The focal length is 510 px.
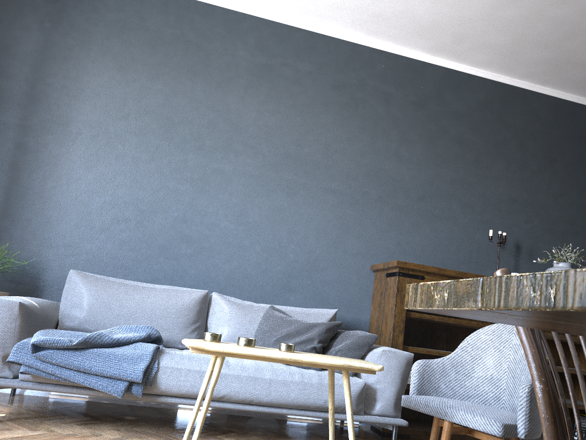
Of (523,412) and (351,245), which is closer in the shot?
(523,412)

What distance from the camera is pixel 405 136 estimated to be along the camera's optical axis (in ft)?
13.5

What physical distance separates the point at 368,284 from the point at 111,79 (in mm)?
2388

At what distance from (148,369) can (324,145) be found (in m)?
2.18

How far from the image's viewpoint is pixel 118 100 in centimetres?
360

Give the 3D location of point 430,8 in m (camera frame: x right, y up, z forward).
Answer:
(0.99, 1.58, 3.66)

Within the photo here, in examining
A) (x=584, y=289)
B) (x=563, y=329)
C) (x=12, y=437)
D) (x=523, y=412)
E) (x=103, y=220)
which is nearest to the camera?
(x=584, y=289)

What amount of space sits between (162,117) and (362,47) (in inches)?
67.6

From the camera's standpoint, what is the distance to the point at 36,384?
7.80 feet

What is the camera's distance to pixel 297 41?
13.1ft

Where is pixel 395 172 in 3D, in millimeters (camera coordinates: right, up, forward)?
(813, 440, 4037)

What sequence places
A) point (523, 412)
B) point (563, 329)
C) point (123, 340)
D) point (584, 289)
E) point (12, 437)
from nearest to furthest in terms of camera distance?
point (584, 289) < point (563, 329) < point (523, 412) < point (12, 437) < point (123, 340)

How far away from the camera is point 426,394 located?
2.45m

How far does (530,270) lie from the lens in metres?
4.20

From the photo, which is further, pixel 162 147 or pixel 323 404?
pixel 162 147

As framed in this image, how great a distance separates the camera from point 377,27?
13.0ft

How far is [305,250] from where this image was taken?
12.4 ft

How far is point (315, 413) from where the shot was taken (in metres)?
2.67

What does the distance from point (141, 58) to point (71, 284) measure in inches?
67.2

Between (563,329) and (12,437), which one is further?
(12,437)

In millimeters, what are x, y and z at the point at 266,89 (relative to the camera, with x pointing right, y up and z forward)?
(-199, 1057, 3877)

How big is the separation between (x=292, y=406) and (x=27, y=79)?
278 cm

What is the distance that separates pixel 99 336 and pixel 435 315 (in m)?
2.47
